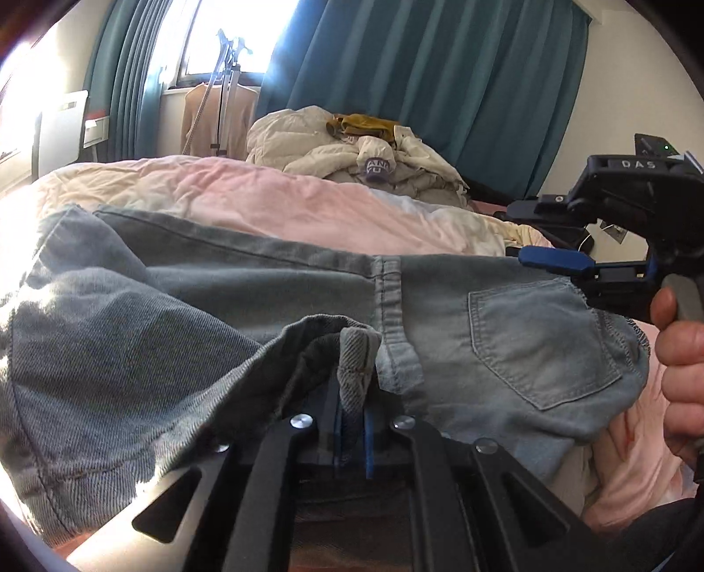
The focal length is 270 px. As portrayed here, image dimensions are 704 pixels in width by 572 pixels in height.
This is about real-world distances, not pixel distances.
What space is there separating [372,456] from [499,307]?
0.215 metres

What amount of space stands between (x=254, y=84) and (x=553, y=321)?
62.13 inches

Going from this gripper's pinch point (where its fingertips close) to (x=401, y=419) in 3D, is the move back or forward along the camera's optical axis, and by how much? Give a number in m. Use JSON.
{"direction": "back", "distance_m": 0.053}

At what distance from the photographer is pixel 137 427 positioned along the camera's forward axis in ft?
0.227

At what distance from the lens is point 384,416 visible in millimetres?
81

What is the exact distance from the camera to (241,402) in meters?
0.087

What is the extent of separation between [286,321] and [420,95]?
1.435 m

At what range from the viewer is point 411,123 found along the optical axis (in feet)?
3.808

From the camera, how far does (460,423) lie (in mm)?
142

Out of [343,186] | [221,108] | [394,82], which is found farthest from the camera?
[394,82]

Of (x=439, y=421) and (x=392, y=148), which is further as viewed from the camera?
(x=392, y=148)

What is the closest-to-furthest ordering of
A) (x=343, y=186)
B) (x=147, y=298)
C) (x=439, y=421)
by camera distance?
(x=147, y=298)
(x=439, y=421)
(x=343, y=186)

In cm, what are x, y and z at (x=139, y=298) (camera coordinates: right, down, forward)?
(-9.6, 0.0, 9.4)

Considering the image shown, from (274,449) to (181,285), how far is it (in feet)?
0.442

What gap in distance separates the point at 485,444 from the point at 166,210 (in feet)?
1.271

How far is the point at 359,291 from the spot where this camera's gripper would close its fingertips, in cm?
10.2

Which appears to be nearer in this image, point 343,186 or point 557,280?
point 557,280

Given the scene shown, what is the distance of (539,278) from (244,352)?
1.006 ft

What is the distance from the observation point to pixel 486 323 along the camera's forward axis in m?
0.219

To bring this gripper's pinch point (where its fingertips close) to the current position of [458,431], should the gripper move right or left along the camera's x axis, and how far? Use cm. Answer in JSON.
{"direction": "right", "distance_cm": 6.3}

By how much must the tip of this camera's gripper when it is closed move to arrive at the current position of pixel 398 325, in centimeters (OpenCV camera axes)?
(3.7, -1.5, 7.7)

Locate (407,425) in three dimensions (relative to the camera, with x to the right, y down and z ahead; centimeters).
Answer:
(1.7, 3.8, 7.4)

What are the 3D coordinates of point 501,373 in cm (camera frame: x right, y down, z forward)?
(11.5, 5.7, 17.9)

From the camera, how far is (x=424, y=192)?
0.916 metres

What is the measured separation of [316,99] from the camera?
1.053 meters

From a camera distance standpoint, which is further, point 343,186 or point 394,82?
point 394,82

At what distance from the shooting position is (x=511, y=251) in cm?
46.7
